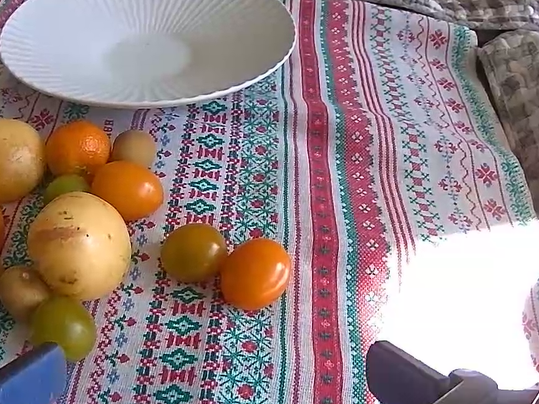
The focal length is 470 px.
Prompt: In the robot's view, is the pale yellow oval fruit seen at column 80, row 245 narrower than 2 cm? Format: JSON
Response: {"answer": false}

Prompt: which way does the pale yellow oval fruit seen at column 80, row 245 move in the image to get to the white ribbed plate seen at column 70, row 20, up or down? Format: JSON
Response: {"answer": "up"}

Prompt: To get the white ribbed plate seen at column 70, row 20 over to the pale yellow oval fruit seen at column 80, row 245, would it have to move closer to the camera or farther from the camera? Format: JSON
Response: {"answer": "closer"}

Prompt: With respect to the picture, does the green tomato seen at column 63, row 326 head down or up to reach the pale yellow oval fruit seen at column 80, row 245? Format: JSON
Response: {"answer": "up"}

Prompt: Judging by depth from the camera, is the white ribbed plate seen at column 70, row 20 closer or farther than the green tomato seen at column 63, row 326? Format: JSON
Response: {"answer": "farther"}

